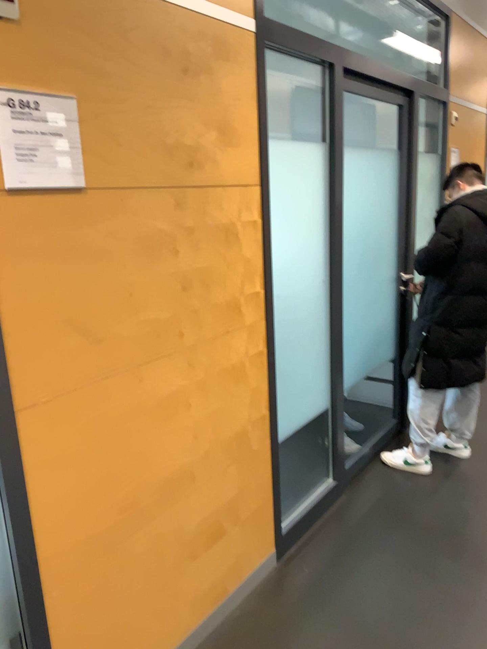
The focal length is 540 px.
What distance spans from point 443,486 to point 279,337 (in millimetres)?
1350

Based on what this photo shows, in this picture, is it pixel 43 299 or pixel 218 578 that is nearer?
pixel 43 299

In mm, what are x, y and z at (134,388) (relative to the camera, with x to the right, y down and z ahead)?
(-314, 205, 1568)

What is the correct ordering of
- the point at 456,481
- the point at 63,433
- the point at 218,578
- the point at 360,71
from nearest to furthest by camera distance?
the point at 63,433, the point at 218,578, the point at 360,71, the point at 456,481

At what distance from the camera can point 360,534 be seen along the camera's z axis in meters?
2.44

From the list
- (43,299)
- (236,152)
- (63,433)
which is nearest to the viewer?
(43,299)

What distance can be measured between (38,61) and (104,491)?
111 cm

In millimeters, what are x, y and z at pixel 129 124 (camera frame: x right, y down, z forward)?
(-305, -521, 1455)

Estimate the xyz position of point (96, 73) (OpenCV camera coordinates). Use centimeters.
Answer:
(-37, -61, 135)

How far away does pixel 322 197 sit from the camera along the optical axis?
244cm

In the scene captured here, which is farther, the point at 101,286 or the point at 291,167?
the point at 291,167

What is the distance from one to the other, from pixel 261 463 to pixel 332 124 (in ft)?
4.91

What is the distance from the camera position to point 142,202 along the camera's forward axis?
1.52 m

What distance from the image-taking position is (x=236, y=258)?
191cm

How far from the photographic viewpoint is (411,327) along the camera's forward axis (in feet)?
9.94

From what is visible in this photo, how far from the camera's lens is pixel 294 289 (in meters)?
2.31

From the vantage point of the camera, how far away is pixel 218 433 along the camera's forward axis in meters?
1.94

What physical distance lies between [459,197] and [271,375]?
1421mm

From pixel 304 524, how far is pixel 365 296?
4.31 feet

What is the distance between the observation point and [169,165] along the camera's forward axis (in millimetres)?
1596

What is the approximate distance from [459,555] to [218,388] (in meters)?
1.31

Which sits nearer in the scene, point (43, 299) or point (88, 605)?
point (43, 299)

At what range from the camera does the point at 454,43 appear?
407cm
